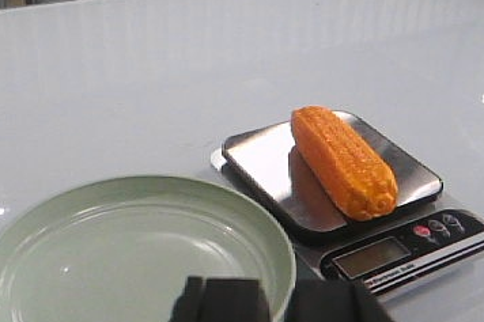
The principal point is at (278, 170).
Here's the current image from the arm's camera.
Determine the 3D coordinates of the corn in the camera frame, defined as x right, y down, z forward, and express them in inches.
(2.1, 0.2, 17.8)
